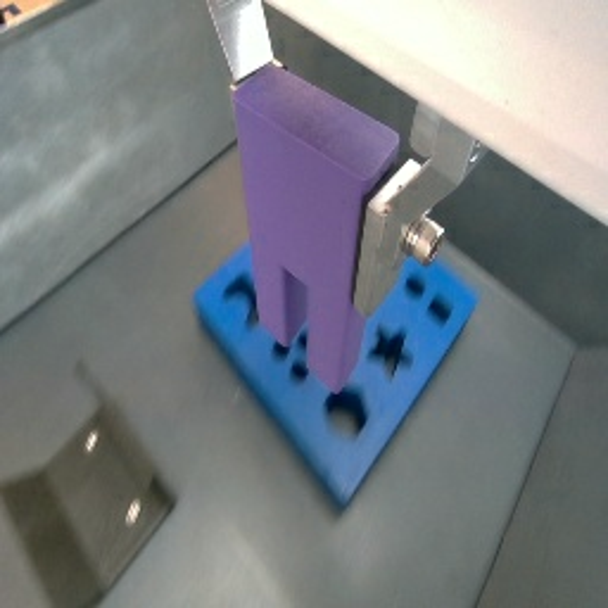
Pixel (343, 540) lies at roughly 353 millimeters from the camera.
The estimated depth of pixel (172, 288) from the camera is 473 millimeters.
Pixel (217, 331) lies at roughly 393 millimeters from the camera.
Looking through the camera, pixel (165, 198) is about 535 millimeters away.
Along the camera's viewing axis, pixel (141, 347) is 437 millimeters out.
Pixel (281, 585) appears at a camera distance of 337 millimeters.
